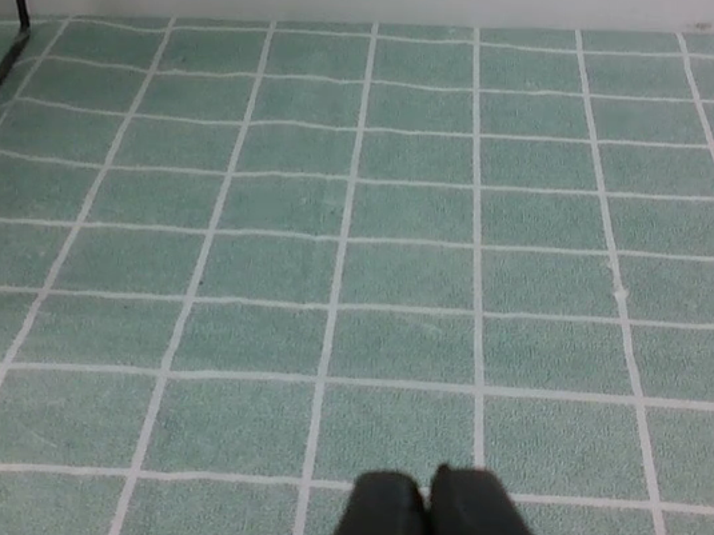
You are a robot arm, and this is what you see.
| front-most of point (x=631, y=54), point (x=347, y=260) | point (x=347, y=260) |
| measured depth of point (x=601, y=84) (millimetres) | 549 |
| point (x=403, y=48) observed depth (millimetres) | 578 |
